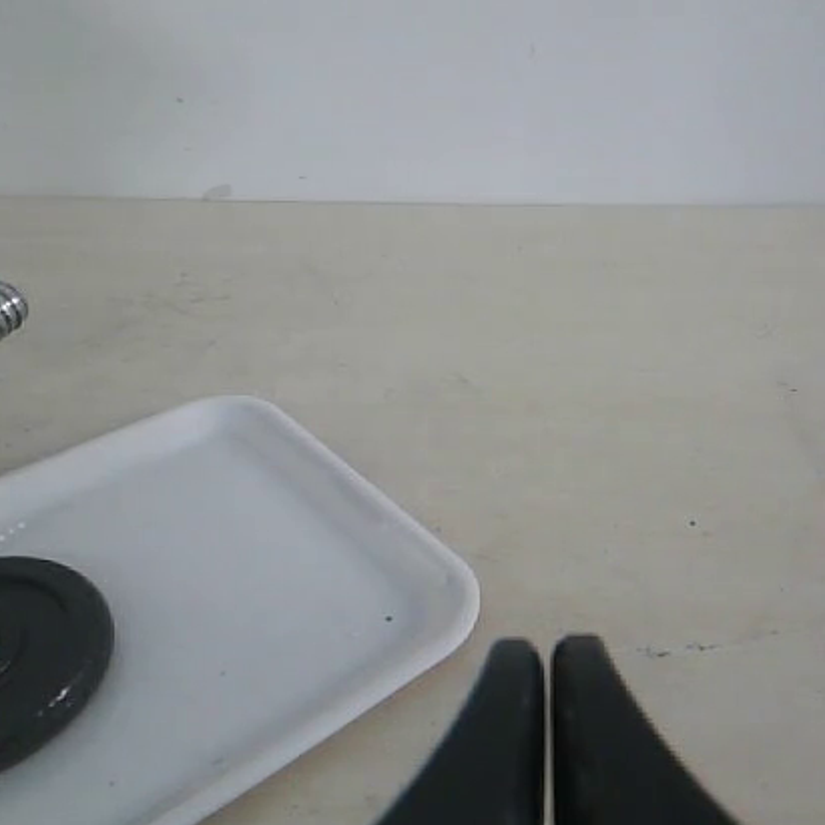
<question>Using clock directions with 12 straight ahead, is the round matte-black plate near (15,633) nearer 3 o'clock or 9 o'clock for someone in front of the camera facing it?</question>
<answer>3 o'clock</answer>
<question>Tapping the round matte-black plate near (15,633) on its right edge sends it which way, toward the centre or away from the centre of the image?</question>
<answer>away from the centre</answer>
